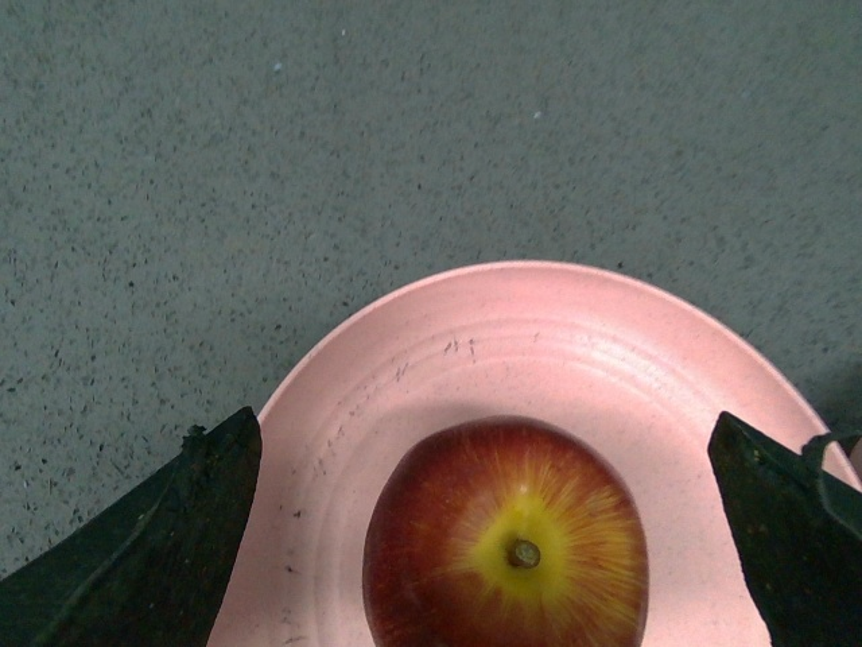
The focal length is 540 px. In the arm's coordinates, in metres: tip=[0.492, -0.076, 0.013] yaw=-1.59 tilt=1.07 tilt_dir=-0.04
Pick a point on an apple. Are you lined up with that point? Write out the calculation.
Apple: at (504, 539)
Where the gripper would land if it went straight down: (463, 481)
Gap right in the image ≈ 0.010 m
Gap up in the image ≈ -0.014 m
Image right, in the arm's axes = (cos(yaw), sin(yaw)) = (cos(-1.59), sin(-1.59)) = (-0.019, -1.000)
Image up, in the arm's axes = (-sin(yaw), cos(yaw)) = (1.000, -0.019)
Move = gap right · image right + gap up · image up = 0.010 · (-0.019, -1.000) + (-0.014) · (1.000, -0.019) = (-0.014, -0.010) m
Target = tip + move = (0.492, -0.076) + (-0.014, -0.010) = (0.478, -0.086) m
Length of the move = √((-0.014)² + (-0.010)²) = 0.017 m
Lined up (within 0.02 m)? 0.017 < 0.02, so yes
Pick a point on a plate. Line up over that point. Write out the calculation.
Plate: at (590, 351)
Where the gripper would land if it went straight down: (463, 481)
Gap right in the image ≈ 0.059 m
Gap up in the image ≈ 0.069 m
Image right, in the arm's axes = (cos(yaw), sin(yaw)) = (cos(-1.59), sin(-1.59)) = (-0.019, -1.000)
Image up, in the arm's axes = (-sin(yaw), cos(yaw)) = (1.000, -0.019)
Move = gap right · image right + gap up · image up = 0.059 · (-0.019, -1.000) + 0.069 · (1.000, -0.019) = (0.068, -0.060) m
Target = tip + move = (0.492, -0.076) + (0.068, -0.060) = (0.560, -0.136) m
Length of the move = √(0.068² + (-0.060)²) = 0.091 m
Lined up to begin with (within 0.02 m)? 0.091 ≥ 0.02, so no
